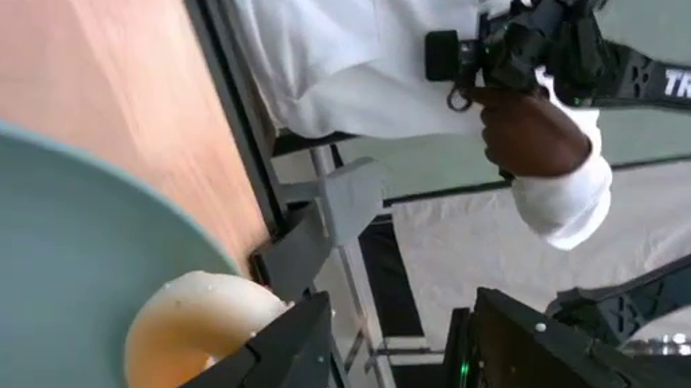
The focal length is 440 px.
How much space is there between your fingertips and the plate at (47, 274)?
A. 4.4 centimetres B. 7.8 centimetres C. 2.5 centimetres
B
